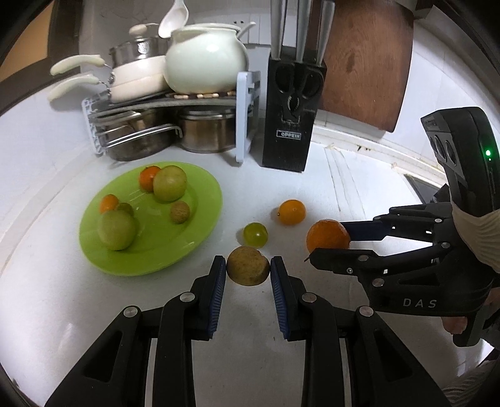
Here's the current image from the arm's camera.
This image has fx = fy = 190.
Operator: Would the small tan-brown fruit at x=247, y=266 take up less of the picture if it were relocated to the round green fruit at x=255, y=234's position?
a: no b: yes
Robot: b
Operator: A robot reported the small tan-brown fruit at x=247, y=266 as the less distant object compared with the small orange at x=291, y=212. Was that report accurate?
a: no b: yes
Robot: b
